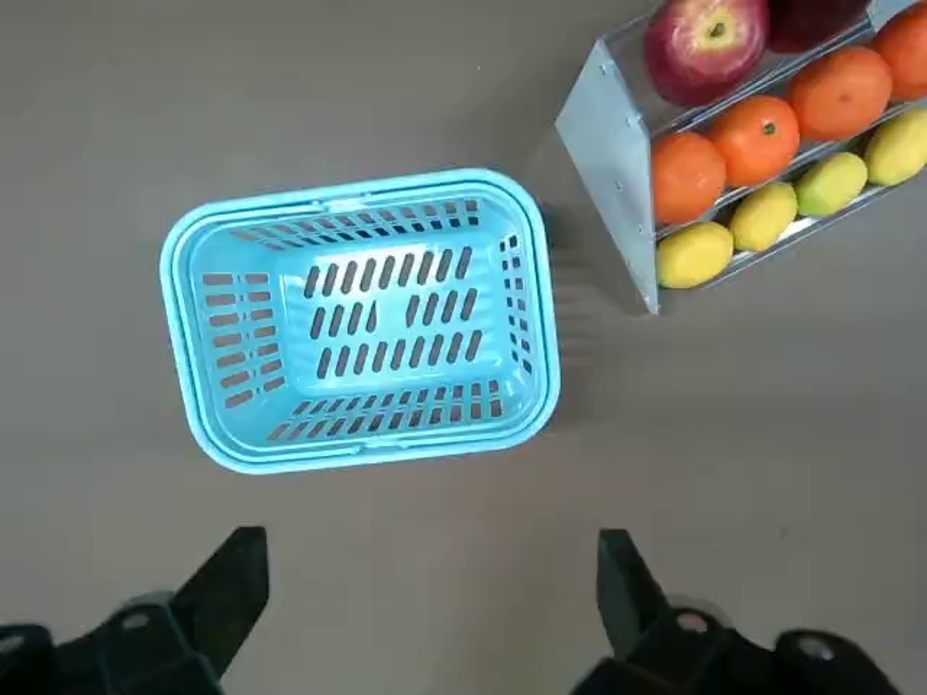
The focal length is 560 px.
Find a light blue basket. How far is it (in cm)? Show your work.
Position in the image: (357, 197)
Opposite edges: (172, 347), (553, 300)
Size in the image = sqrt((553 - 172)^2 + (347 - 300)^2) = 384 px
Physical size: about 32.1 cm
Distance from the camera = focal length * physical size / size in the image = 560 * 32.1 / 384 = 46.8 cm
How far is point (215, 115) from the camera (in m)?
0.621
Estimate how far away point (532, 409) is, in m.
0.481
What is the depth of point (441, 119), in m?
0.616
